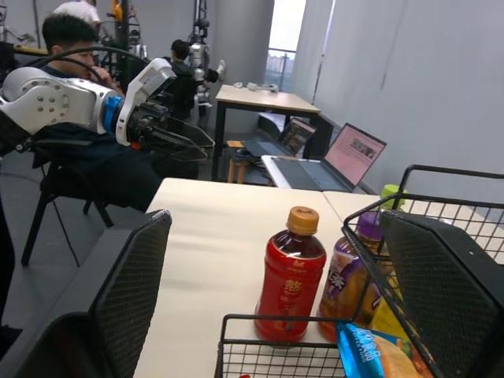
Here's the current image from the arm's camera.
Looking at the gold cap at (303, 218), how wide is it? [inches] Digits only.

1.1

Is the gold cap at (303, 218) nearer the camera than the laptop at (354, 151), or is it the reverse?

gold cap

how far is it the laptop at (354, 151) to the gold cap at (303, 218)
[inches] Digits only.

42.3

